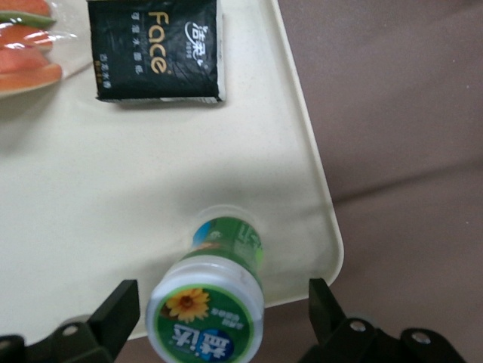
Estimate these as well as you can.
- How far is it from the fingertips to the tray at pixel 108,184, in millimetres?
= 114
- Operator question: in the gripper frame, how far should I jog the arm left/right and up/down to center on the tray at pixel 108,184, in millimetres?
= left: 88, up: 44
